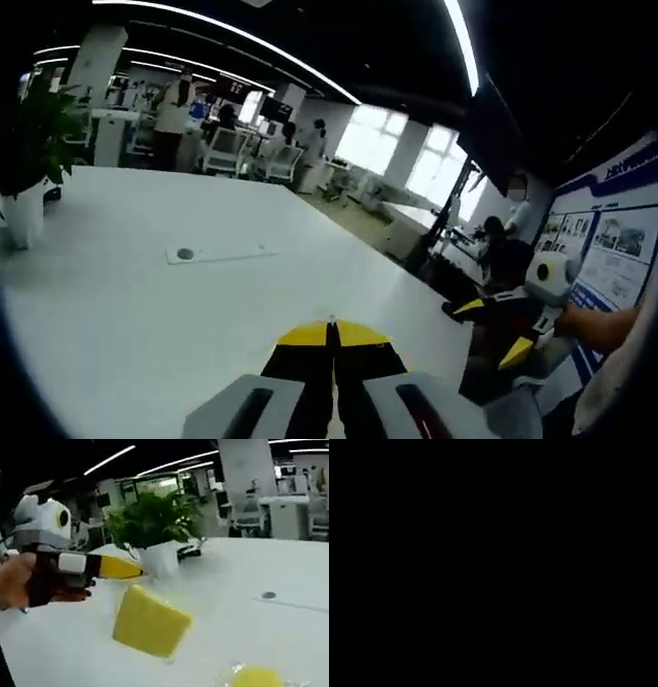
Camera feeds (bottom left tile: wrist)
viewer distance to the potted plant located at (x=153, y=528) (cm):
79.9
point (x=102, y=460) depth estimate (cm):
570.9
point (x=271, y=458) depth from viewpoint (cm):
524.5
